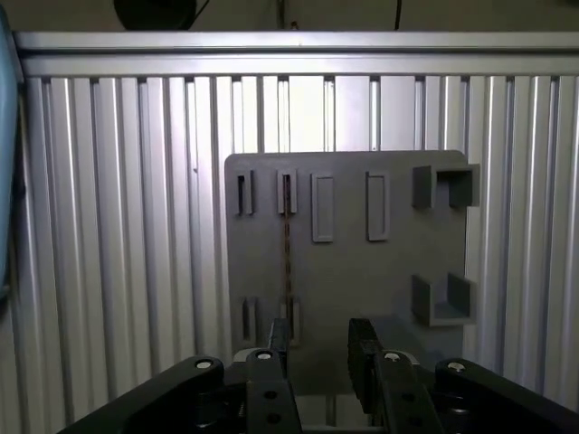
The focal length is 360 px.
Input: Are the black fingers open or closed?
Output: Open
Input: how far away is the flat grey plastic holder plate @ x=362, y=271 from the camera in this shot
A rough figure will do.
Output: It's roughly 12 inches from the lens.
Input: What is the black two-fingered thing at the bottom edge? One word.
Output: Gripper
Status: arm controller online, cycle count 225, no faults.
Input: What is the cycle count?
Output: 225 cycles
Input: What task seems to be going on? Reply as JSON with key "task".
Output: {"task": "positioning the gripper over a grey plate with slots and brackets"}
